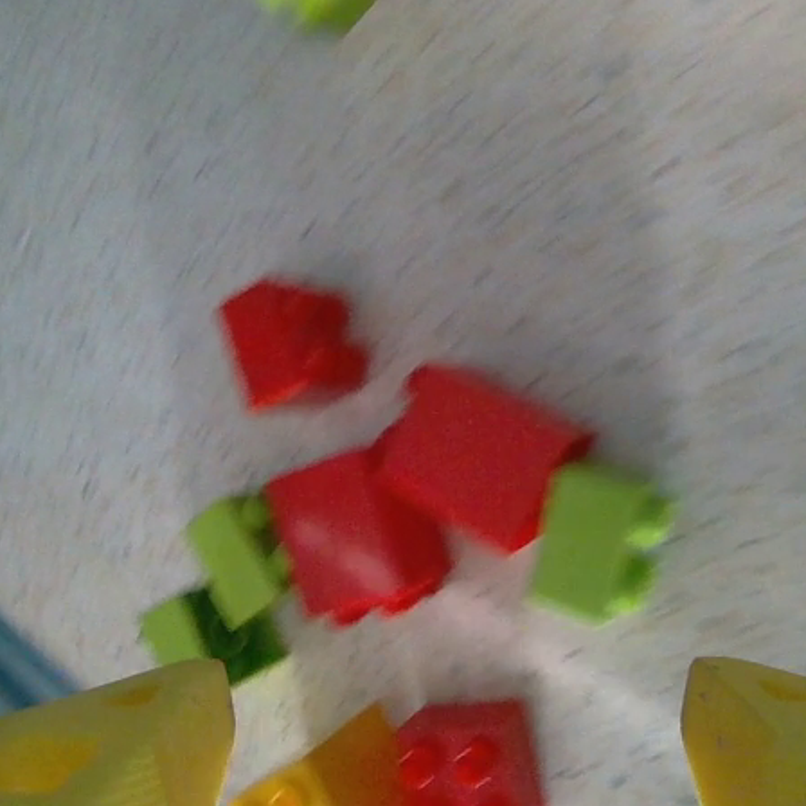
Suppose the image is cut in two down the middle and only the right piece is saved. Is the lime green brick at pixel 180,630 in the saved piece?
no

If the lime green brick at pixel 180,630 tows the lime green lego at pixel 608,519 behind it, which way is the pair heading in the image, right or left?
left

